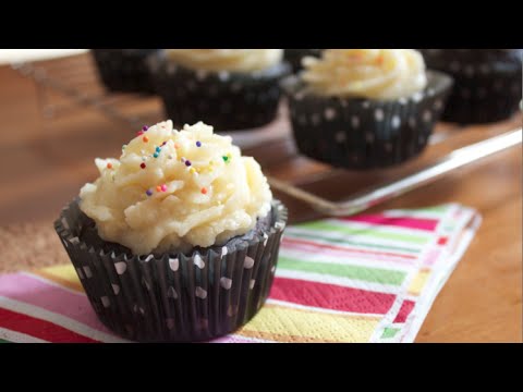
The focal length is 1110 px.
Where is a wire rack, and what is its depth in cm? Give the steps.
Position in the image: (125, 109)
Endpoints: (12, 65), (518, 144)
Size in pixels = √((518 − 12)² + (144 − 65)²) = 512 px
True size ≈ 24.8 cm
Depth = focal length × true size ÷ size in pixels = 1110 × 24.8 ÷ 512 = 53.8 cm
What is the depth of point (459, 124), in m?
0.520
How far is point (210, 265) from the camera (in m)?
0.343
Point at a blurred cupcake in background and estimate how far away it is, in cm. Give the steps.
Position in the image: (364, 106)
Endpoints: (292, 114), (447, 95)
Size in pixels = √((447 − 292)² + (114 − 95)²) = 156 px
True size ≈ 6.3 cm
Depth = focal length × true size ÷ size in pixels = 1110 × 6.3 ÷ 156 = 44.8 cm
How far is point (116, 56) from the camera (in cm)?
56.7
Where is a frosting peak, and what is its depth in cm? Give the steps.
Position in the image: (175, 191)
Endpoints: (80, 204), (265, 182)
Size in pixels = √((265 − 80)² + (204 − 182)²) = 186 px
True size ≈ 5.8 cm
Depth = focal length × true size ÷ size in pixels = 1110 × 5.8 ÷ 186 = 34.6 cm
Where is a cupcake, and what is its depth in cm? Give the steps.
Position in the image: (174, 236)
Endpoints: (107, 326), (240, 151)
Size in pixels = √((240 − 107)² + (326 − 151)²) = 220 px
True size ≈ 6.8 cm
Depth = focal length × true size ÷ size in pixels = 1110 × 6.8 ÷ 220 = 34.3 cm
